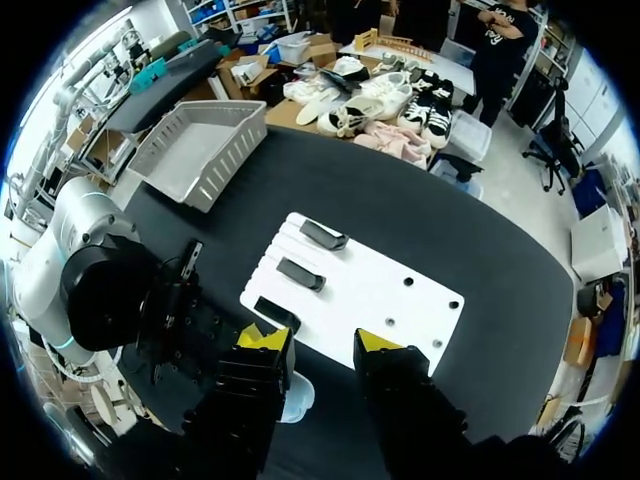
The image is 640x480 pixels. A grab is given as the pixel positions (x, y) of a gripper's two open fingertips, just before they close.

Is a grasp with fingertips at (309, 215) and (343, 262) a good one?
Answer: Yes

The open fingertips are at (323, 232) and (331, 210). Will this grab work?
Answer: No

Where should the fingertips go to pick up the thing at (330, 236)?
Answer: [[316, 252], [331, 226]]

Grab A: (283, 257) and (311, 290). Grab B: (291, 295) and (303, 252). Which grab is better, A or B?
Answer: B

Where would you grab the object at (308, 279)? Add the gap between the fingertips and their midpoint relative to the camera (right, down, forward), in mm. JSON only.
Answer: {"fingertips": [[295, 290], [310, 263]], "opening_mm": 42, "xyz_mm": [-28, 35, 282]}

